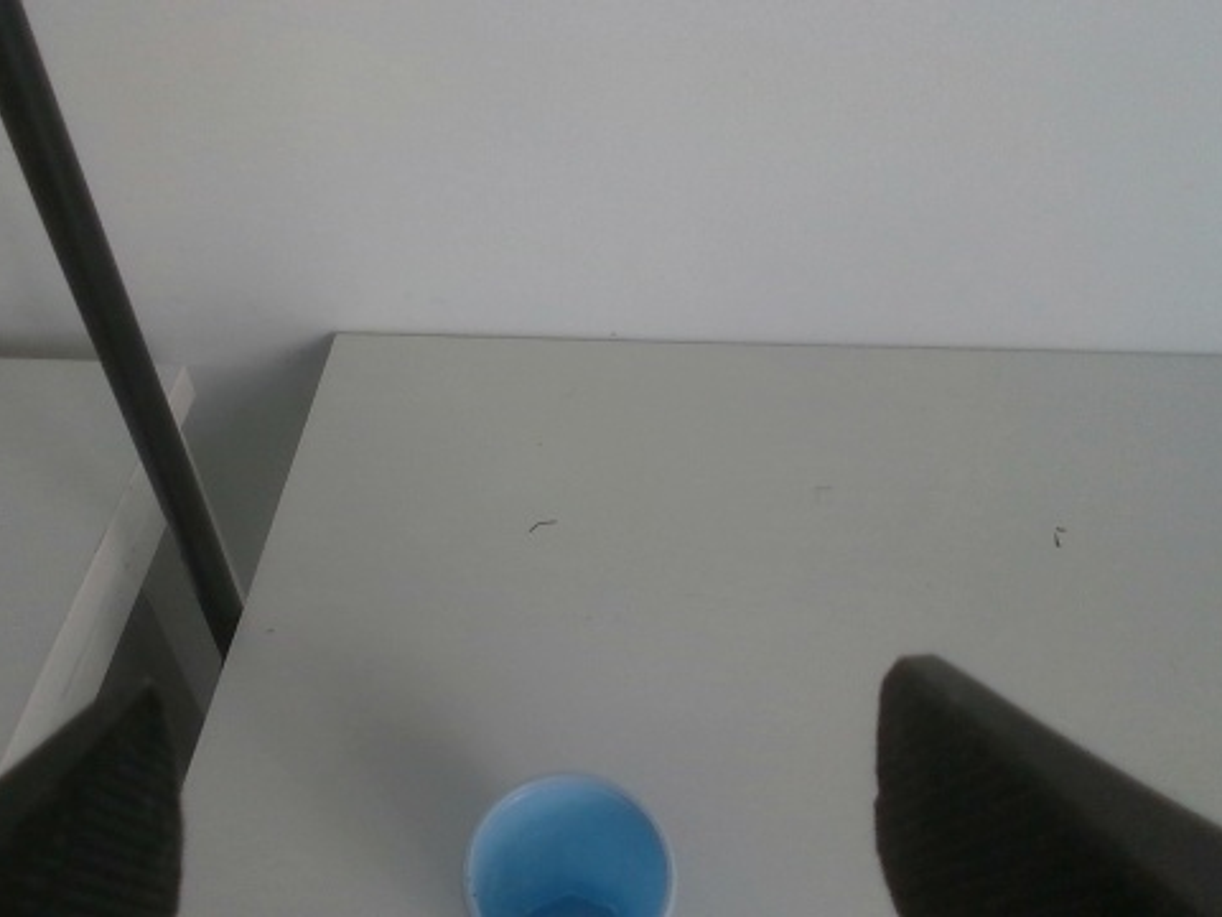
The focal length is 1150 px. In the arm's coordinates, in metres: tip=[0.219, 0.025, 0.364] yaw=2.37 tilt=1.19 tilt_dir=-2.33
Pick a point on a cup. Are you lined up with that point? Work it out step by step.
Cup: at (566, 852)
Spot straight below the gripper: below the image
Gap right in the image ≈ 0.003 m
Gap up in the image ≈ 0.141 m
Image right, in the arm's axes = (cos(yaw), sin(yaw)) = (cos(2.37), sin(2.37)) = (-0.717, 0.697)
Image up, in the arm's axes = (-sin(yaw), cos(yaw)) = (-0.697, -0.717)
Move = gap right × image right + gap up × image up = 0.003 × (-0.717, 0.697) + 0.141 × (-0.697, -0.717) = (-0.100, -0.099) m
New position = tip + move = (0.219, 0.025) + (-0.100, -0.099) = (0.119, -0.074) m
Distance to move = √((-0.100)² + (-0.099)²) = 0.141 m
Lined up (within 0.02 m)? 0.141 ≥ 0.02, so no
